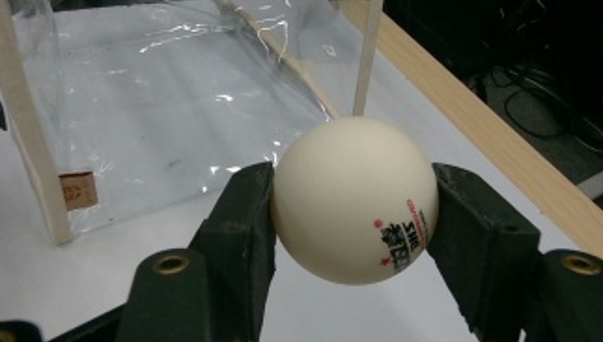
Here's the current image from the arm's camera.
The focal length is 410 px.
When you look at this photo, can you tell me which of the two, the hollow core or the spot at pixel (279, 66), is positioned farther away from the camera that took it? No hollow core visible.
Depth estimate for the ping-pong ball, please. 7 cm.
